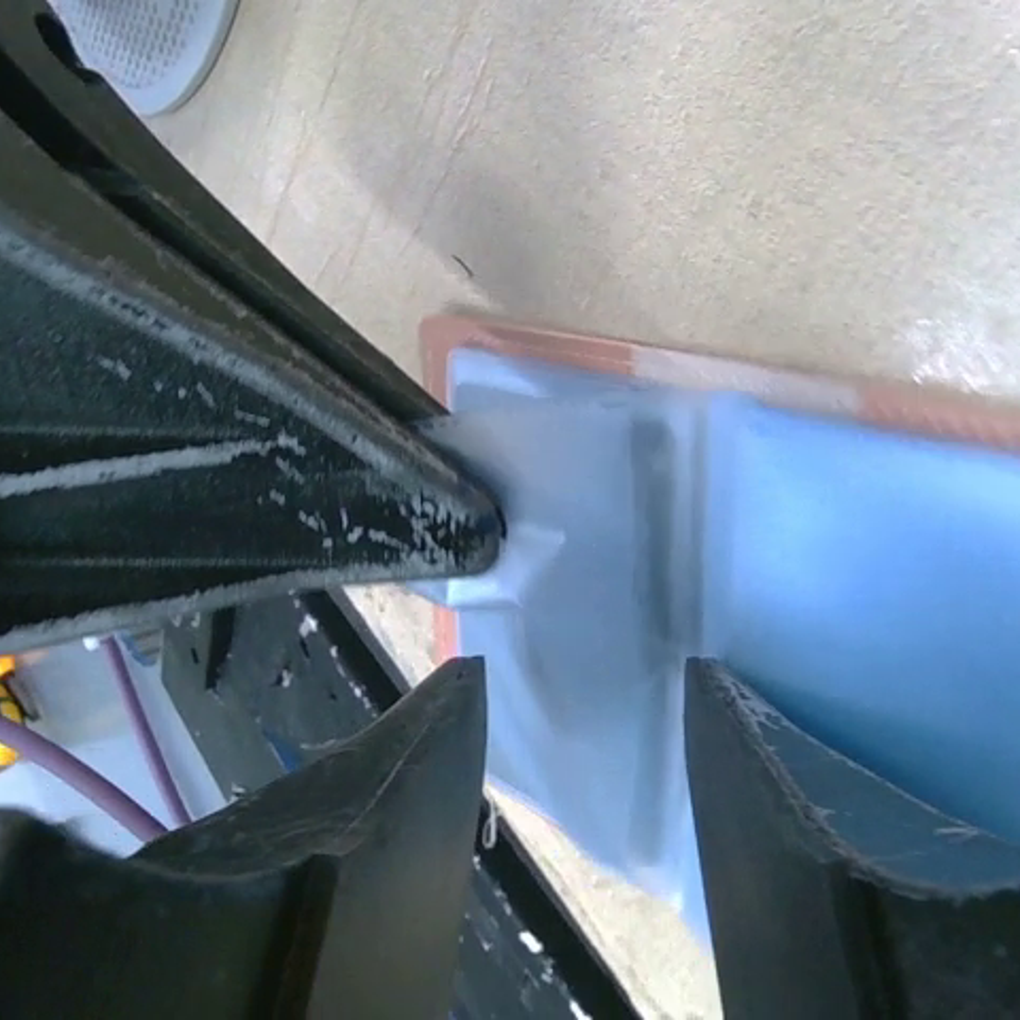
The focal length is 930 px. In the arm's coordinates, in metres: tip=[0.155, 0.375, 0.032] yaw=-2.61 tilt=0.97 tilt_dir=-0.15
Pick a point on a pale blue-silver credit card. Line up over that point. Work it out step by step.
Pale blue-silver credit card: pixel (589, 532)
Spot straight below the gripper: (649, 660)
Error right in the picture ~ -0.009 m
Error up in the picture ~ 0.023 m
Picture right, in the arm's axes = (cos(yaw), sin(yaw)) = (cos(-2.61), sin(-2.61)) = (-0.862, -0.507)
Picture up, in the arm's axes = (-sin(yaw), cos(yaw)) = (0.507, -0.862)
Move = error right * picture right + error up * picture up = -0.009 * (-0.862, -0.507) + 0.023 * (0.507, -0.862) = (0.019, -0.015) m
New position = tip + move = (0.155, 0.375) + (0.019, -0.015) = (0.174, 0.360) m
Length of the move = sqrt(0.019**2 + (-0.015)**2) = 0.024 m
Lined up to begin with (within 0.02 m)? 0.024 >= 0.02, so no
